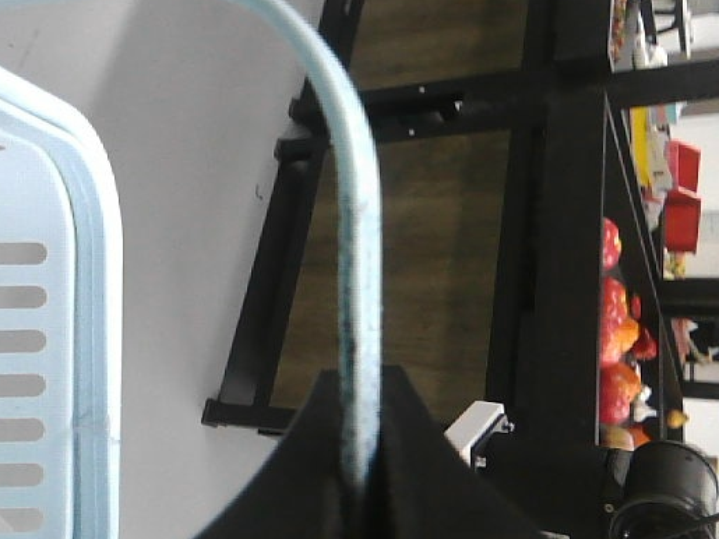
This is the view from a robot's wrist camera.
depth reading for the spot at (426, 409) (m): 0.100
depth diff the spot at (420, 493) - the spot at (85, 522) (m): -0.217
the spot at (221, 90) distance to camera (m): 1.457
